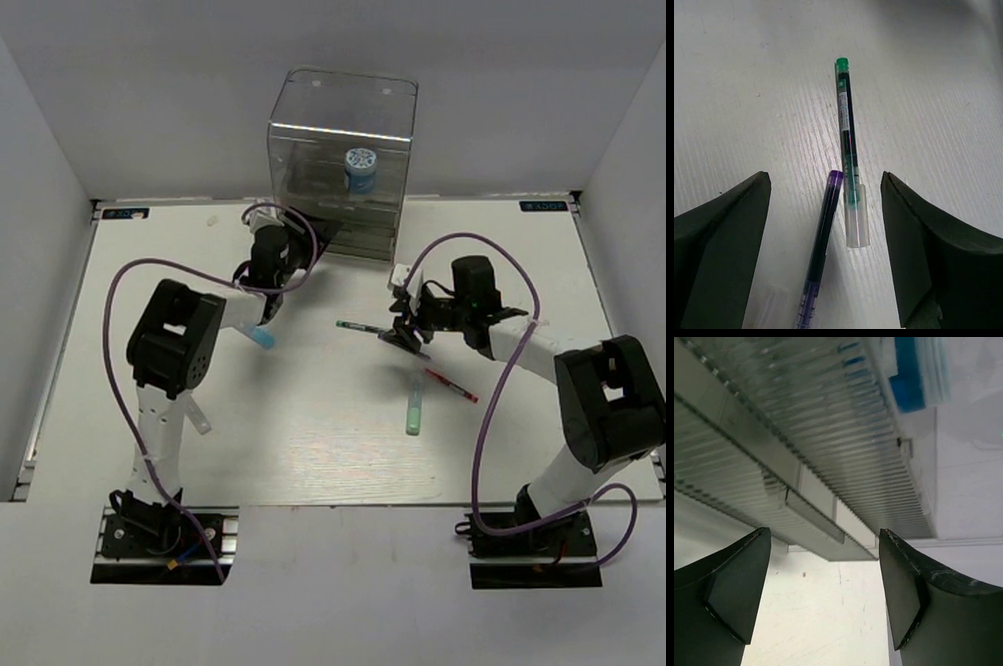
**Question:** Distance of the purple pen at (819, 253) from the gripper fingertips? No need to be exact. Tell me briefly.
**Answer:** About 9 cm.

